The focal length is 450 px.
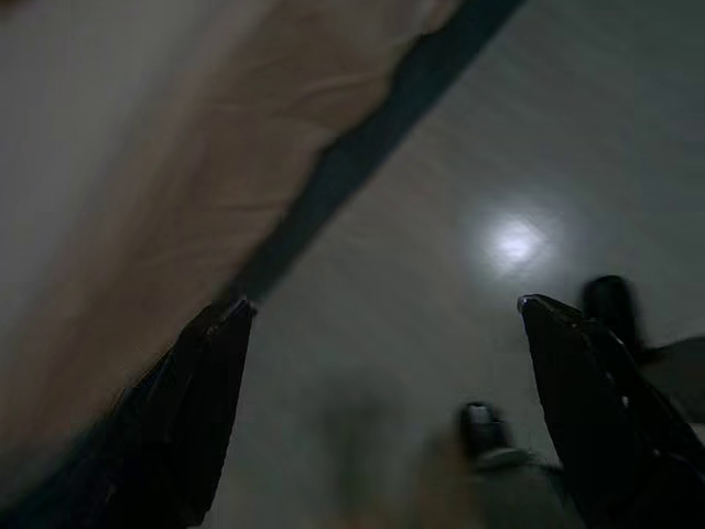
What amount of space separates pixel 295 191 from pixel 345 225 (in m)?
0.188

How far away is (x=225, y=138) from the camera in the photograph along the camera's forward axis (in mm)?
386

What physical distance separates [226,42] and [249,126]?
0.081 meters

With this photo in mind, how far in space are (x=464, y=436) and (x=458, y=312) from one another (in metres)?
0.179

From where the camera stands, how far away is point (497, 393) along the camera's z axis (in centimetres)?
63.8

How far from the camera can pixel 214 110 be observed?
357 millimetres

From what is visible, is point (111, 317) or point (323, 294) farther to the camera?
point (323, 294)

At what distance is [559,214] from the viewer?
25.75 inches

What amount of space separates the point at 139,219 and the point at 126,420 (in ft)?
1.140

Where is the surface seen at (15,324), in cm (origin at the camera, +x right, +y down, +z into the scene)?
(-28.3, 5.3, 37.2)

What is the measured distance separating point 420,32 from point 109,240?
0.372m

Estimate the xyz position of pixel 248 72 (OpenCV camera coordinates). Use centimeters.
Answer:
(-8.5, -15.0, 35.5)

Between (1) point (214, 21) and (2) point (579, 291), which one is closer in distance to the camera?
(1) point (214, 21)

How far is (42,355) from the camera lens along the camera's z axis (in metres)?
0.404

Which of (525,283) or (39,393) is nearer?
(39,393)

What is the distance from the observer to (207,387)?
0.261ft

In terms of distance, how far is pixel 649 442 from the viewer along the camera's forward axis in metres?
0.065

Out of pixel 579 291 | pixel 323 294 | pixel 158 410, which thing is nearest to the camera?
pixel 158 410

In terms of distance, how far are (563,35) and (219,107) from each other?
2.204 feet

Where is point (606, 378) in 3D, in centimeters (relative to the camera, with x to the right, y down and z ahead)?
(4.3, 2.0, 7.5)

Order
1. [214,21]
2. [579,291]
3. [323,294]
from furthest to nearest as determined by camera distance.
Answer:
[323,294] > [579,291] > [214,21]

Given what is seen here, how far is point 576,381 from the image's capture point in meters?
0.084

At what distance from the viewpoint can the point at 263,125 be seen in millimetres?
412
